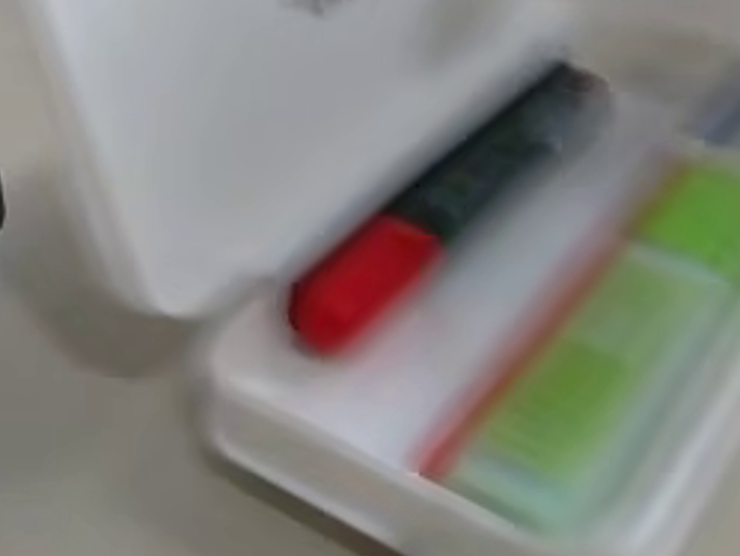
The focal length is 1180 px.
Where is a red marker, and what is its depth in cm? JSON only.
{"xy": [372, 272], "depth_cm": 23.3}
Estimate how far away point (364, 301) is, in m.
0.228
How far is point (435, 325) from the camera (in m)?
0.236
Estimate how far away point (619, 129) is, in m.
0.307
